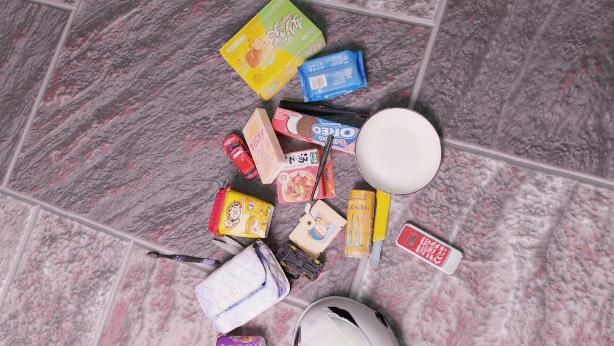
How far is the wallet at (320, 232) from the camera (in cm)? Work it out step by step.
Edge pixels: (332, 208), (299, 248)
Actual size ≈ 11.6 cm
Apparent size = √((332 - 299)² + (248 - 208)²) = 52 px
Focal length ≈ 440 px
Distance = focal length × actual size / apparent size = 440 × 11.6 / 52 = 98.2 cm
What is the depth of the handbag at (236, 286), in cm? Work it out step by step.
Edge pixels: (204, 313), (278, 263)
Actual size ≈ 19.5 cm
Apparent size = √((278 - 204)² + (313 - 263)²) = 89 px
Distance = focal length × actual size / apparent size = 440 × 19.5 / 89 = 96.4 cm
